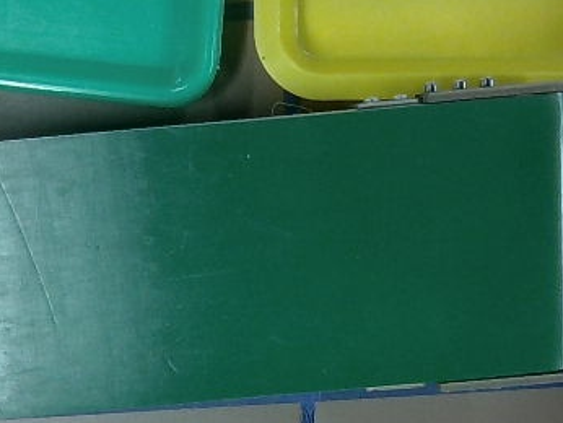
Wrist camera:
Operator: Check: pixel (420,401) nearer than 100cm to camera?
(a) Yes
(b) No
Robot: a
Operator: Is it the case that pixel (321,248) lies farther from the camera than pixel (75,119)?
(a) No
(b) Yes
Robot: a
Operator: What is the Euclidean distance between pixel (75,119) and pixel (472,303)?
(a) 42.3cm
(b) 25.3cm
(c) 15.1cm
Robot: b
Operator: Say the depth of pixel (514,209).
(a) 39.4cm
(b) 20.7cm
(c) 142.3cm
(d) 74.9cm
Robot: a
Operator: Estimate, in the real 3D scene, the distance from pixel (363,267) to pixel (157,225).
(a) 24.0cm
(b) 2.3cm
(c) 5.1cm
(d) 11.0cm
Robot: d
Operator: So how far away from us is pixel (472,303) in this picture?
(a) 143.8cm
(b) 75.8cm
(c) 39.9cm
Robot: c
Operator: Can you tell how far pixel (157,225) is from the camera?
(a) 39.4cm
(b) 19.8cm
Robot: a
